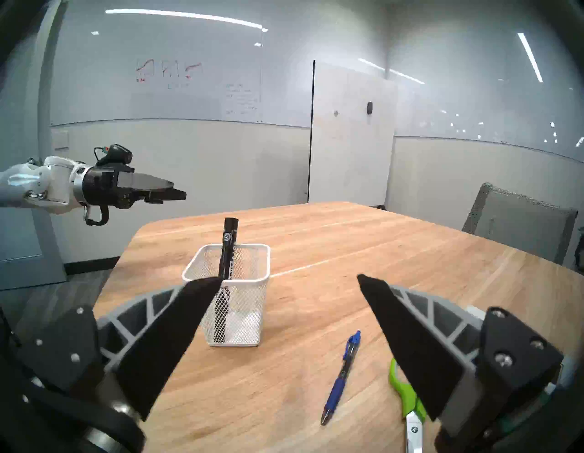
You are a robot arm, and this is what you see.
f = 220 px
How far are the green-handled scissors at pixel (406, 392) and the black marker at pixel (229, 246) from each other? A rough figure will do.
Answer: 1 ft
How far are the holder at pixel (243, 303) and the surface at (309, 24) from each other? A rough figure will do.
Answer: 9 ft
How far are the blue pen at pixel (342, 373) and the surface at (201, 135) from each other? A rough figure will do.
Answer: 7 ft
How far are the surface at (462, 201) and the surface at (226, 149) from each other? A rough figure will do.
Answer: 8 ft
